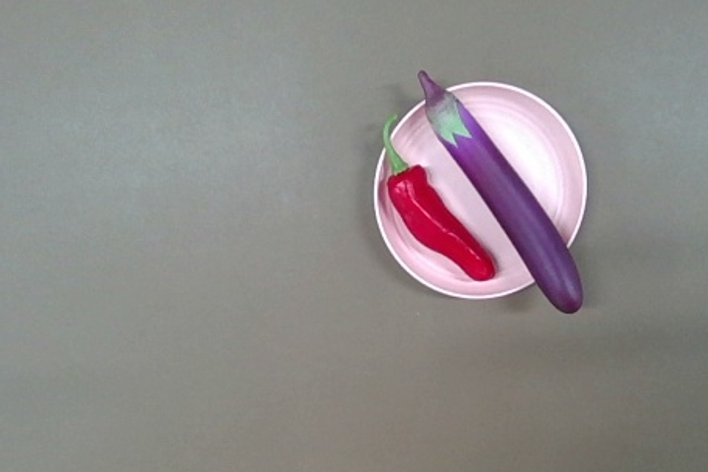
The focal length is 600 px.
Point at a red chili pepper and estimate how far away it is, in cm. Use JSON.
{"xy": [429, 219], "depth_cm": 55.3}
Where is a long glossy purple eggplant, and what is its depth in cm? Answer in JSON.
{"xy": [511, 201], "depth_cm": 52.3}
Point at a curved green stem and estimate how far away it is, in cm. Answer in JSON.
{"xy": [398, 165], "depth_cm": 54.7}
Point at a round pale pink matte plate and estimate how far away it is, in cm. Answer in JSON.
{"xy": [528, 131], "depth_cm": 56.5}
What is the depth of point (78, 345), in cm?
63.0
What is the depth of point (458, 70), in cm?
56.2
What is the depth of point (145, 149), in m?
0.58
